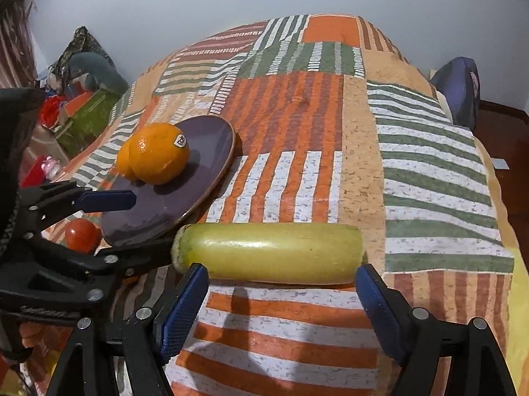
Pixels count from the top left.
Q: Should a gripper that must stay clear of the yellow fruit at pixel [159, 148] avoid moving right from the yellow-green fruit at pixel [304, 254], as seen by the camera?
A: No
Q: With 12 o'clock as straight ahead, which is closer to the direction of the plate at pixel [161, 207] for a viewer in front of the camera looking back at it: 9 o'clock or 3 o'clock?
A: 3 o'clock
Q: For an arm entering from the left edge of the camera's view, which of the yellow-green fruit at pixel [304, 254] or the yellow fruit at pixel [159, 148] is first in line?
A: The yellow fruit
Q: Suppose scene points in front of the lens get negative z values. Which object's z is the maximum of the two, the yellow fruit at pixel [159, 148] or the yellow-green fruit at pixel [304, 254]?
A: The yellow-green fruit
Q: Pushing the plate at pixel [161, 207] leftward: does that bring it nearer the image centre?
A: No
